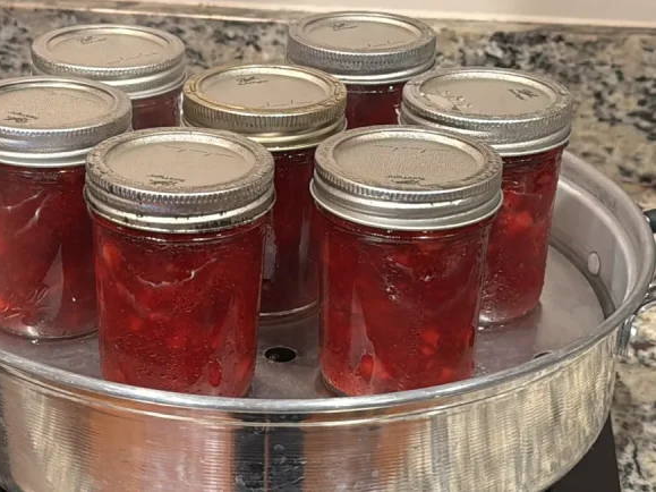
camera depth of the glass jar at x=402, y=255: 0.562 metres
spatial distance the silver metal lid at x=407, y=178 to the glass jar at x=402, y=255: 0.031 metres
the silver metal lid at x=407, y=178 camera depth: 0.566 metres
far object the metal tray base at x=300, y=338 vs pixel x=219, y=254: The metal tray base at x=300, y=338
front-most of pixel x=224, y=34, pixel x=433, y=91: Pixel x=433, y=91
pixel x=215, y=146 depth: 0.595 metres
